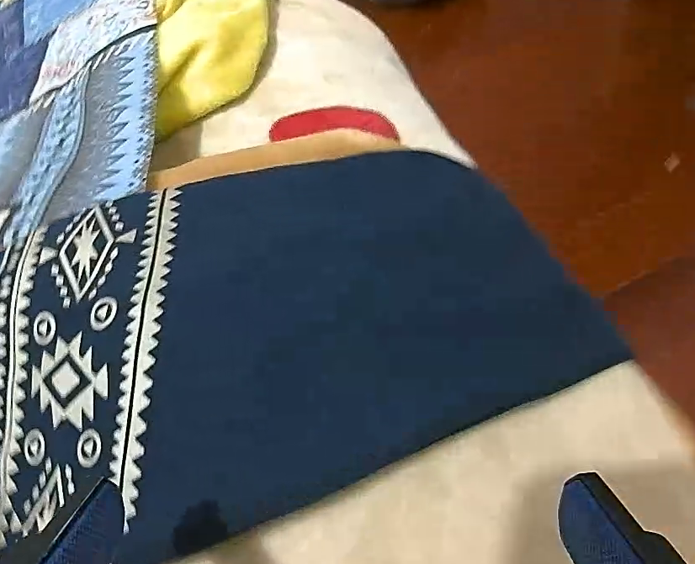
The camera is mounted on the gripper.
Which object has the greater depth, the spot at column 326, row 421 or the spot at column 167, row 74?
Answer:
spot at column 167, row 74
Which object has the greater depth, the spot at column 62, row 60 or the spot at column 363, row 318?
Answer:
spot at column 62, row 60
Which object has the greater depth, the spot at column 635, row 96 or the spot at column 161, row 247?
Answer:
spot at column 635, row 96
